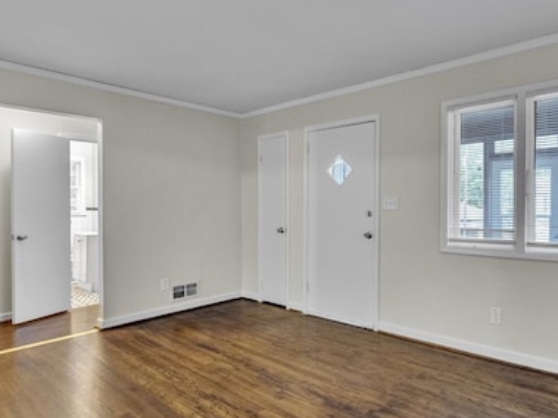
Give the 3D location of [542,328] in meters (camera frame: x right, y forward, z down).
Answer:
(1.95, 2.67, 0.89)

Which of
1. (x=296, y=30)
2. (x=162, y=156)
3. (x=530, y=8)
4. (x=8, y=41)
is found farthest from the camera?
(x=162, y=156)

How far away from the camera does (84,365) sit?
3506 millimetres

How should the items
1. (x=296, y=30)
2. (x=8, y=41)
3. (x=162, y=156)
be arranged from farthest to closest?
(x=162, y=156), (x=8, y=41), (x=296, y=30)

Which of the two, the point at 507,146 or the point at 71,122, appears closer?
the point at 507,146

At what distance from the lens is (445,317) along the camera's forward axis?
3.29 m

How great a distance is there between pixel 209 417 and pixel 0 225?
3.78 metres

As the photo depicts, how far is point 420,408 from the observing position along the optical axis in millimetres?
2374

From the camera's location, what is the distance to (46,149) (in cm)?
510

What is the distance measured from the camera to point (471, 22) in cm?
252

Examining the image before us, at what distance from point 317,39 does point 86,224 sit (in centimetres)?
495

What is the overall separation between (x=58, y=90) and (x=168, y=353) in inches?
103

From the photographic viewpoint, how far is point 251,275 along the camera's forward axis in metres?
5.42

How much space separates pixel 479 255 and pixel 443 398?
1166 mm

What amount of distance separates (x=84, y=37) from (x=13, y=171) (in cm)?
229

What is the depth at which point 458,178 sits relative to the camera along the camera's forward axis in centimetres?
324

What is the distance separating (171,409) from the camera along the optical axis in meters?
2.66

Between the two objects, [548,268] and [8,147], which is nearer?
[548,268]

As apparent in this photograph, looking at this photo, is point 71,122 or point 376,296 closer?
point 376,296

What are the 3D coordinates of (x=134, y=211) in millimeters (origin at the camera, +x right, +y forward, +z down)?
(-1469, 4668, 20)

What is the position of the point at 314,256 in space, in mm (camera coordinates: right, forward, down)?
(434, 4543, 538)

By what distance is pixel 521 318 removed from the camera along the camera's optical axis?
2784mm

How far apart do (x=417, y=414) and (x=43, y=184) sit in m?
4.62
